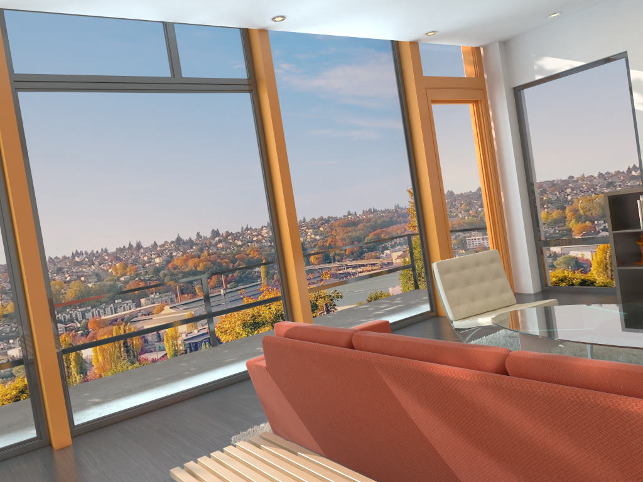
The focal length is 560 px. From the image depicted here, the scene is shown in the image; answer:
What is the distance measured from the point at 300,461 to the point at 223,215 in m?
3.04

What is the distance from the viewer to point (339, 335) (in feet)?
7.91

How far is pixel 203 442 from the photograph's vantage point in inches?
145

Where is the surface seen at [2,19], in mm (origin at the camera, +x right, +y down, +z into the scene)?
(-2332, -1586, 4067)

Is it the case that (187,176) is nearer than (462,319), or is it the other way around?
(462,319)

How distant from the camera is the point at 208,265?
16.1 feet

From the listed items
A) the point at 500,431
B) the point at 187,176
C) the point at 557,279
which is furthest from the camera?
the point at 557,279

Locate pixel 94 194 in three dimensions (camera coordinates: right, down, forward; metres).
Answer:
(-1.79, -0.33, 4.40)

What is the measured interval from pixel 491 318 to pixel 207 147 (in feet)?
9.22

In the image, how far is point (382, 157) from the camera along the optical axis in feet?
20.3

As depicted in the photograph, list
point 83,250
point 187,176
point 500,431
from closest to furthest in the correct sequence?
point 500,431
point 83,250
point 187,176

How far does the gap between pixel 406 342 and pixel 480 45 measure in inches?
228

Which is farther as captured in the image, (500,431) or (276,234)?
(276,234)

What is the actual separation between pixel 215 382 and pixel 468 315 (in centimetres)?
225

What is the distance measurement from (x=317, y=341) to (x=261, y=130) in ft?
10.4

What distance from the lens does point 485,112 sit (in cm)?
698

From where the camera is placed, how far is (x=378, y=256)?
6.07 metres

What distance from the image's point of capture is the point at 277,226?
209 inches

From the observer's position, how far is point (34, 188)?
13.6 ft

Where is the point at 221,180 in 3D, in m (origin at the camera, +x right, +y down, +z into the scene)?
(-0.90, -0.50, 5.04)

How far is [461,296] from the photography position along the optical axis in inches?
182

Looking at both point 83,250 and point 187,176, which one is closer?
point 83,250

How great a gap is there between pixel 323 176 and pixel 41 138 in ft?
8.58
